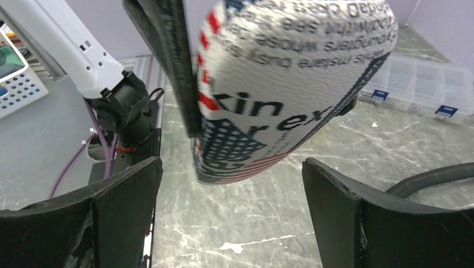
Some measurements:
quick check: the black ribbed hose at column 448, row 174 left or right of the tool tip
right

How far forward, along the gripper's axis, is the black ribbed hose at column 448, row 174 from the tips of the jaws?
0.116m

